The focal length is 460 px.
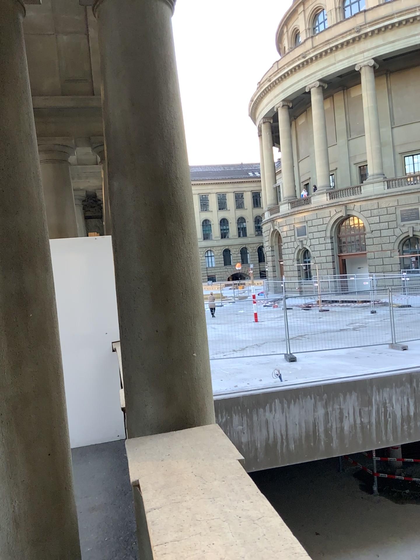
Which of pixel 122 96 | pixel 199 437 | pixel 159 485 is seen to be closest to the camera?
pixel 159 485

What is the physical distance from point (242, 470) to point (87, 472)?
286 centimetres

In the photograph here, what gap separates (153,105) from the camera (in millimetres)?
2027

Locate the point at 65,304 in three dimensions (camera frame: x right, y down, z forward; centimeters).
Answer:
(-147, 31, 475)

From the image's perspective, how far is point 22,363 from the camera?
6.24 feet

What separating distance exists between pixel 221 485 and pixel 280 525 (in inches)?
10.8

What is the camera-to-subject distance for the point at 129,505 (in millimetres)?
3359

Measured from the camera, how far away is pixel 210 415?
211 cm

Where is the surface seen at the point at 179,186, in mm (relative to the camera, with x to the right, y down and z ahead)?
(-134, -398, 2098)

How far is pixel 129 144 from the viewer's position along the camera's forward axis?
2027 mm

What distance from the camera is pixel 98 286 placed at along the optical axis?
4.80 meters

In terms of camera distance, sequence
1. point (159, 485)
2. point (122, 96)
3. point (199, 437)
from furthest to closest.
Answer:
point (122, 96) → point (199, 437) → point (159, 485)

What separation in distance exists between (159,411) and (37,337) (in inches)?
24.0

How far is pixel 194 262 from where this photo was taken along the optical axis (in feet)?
6.90

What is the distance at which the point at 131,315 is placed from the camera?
6.69ft

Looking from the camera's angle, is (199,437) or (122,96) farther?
(122,96)

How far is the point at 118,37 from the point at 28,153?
649 mm

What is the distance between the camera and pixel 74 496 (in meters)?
3.40

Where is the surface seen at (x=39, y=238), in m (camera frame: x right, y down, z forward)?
(-0.73, -0.15, 1.99)

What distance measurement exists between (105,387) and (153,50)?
3.57 metres

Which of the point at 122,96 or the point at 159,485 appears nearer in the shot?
the point at 159,485

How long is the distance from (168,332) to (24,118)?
110 centimetres
